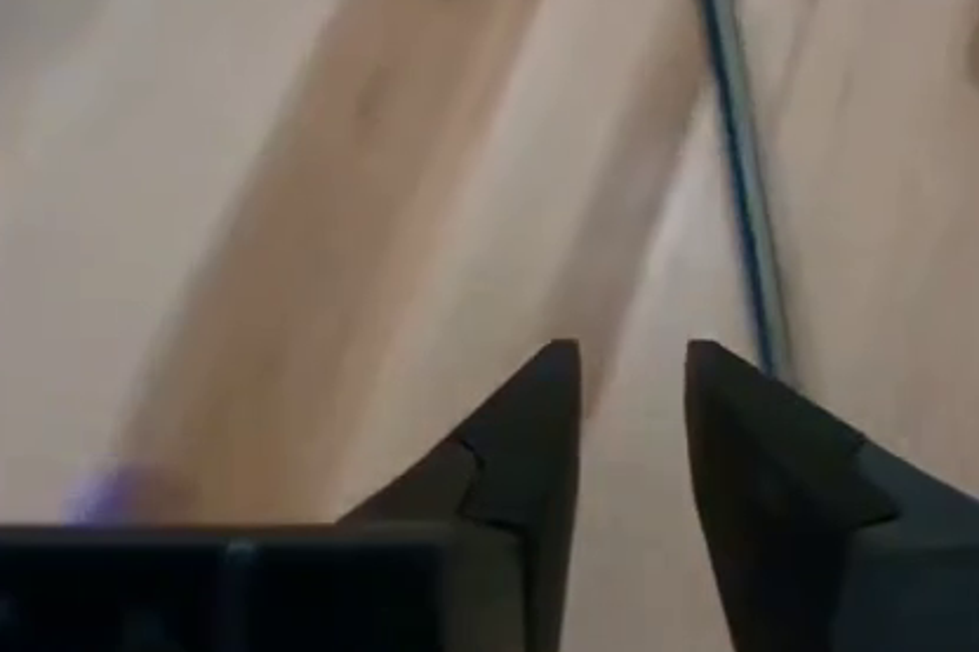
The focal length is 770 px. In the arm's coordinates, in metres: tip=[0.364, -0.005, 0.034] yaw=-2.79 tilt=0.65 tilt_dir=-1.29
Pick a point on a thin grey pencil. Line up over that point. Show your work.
Thin grey pencil: pixel (733, 147)
Spot straight below the gripper: (611, 411)
Error right in the image ≈ 0.028 m
Error up in the image ≈ 0.060 m
Image right, in the arm's axes = (cos(yaw), sin(yaw)) = (cos(-2.79), sin(-2.79)) = (-0.939, -0.344)
Image up, in the arm's axes = (-sin(yaw), cos(yaw)) = (0.344, -0.939)
Move = error right * image right + error up * image up = 0.028 * (-0.939, -0.344) + 0.060 * (0.344, -0.939) = (-0.006, -0.066) m
New position = tip + move = (0.364, -0.005) + (-0.006, -0.066) = (0.358, -0.071) m
Distance to move = sqrt((-0.006)^2 + (-0.066)^2) = 0.066 m
Lined up already (within 0.02 m)? 0.066 >= 0.02, so no
